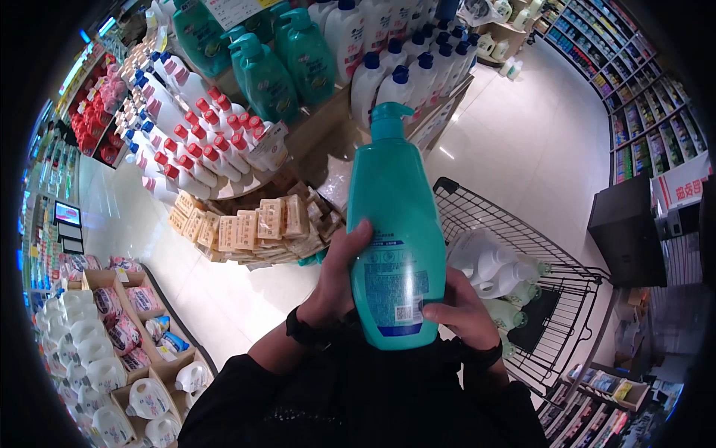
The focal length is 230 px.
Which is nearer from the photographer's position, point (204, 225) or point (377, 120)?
point (377, 120)

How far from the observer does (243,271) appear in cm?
134.7

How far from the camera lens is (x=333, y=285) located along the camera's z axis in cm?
22.3

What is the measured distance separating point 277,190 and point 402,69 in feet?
1.663

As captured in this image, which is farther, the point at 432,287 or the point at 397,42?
the point at 397,42

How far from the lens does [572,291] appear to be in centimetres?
61.1

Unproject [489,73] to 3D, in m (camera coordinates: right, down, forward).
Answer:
(1.309, -1.737, 1.795)

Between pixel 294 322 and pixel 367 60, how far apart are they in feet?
1.859

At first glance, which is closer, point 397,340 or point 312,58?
point 397,340

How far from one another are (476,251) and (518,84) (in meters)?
2.493

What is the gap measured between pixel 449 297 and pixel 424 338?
5.8cm

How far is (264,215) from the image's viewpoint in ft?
1.514

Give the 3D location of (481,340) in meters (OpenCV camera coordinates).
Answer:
(0.142, 0.136, 0.245)

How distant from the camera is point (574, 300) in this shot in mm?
576

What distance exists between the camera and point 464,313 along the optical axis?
216mm

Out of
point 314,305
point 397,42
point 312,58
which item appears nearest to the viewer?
point 314,305

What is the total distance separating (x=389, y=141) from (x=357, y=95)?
407 mm

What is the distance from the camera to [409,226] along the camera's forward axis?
0.210 metres

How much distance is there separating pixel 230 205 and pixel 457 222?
849 mm

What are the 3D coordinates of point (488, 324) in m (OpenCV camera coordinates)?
(0.144, 0.111, 0.236)

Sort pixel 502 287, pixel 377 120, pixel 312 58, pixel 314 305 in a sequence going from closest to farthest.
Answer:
pixel 377 120 < pixel 314 305 < pixel 312 58 < pixel 502 287

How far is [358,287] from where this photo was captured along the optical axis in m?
0.227

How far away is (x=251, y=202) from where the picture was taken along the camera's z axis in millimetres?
675
